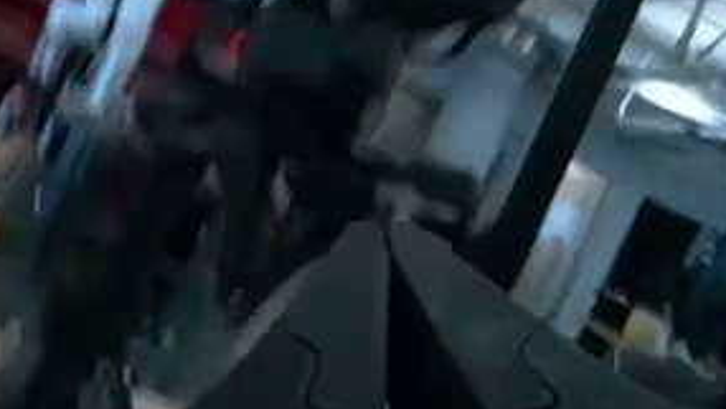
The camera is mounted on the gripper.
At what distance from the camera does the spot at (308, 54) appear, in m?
0.371 m

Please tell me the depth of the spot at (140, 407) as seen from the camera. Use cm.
91.7 cm

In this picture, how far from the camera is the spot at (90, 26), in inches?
98.9 in

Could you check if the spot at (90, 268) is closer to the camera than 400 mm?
Nope

